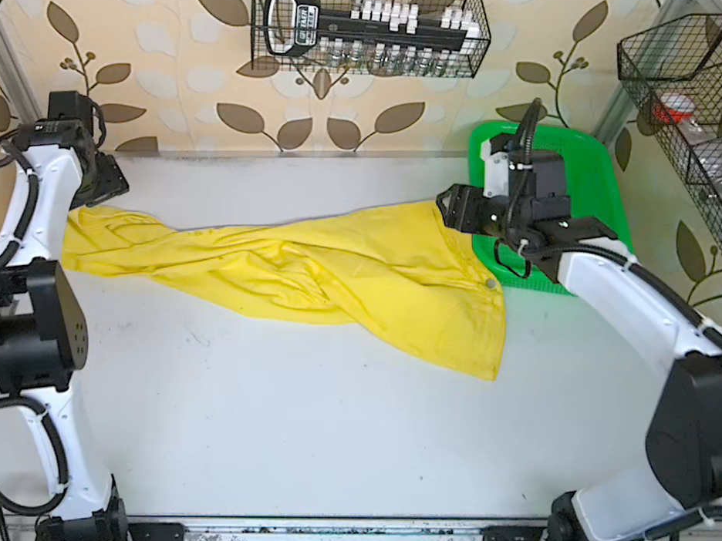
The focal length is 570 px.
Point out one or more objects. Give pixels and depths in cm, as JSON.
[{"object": "black tool with white pegs", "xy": [296, 21], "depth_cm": 85.8}]
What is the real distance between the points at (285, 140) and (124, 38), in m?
0.390
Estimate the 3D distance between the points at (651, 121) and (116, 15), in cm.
88.5
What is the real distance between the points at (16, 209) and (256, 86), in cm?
63.6
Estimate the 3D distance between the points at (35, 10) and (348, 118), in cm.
63.0
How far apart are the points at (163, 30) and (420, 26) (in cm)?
46.8
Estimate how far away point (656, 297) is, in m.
0.530
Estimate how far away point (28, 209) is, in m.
0.583
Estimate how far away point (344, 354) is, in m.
0.968
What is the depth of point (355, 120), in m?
1.208
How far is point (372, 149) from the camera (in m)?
1.240
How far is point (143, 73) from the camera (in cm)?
110.3
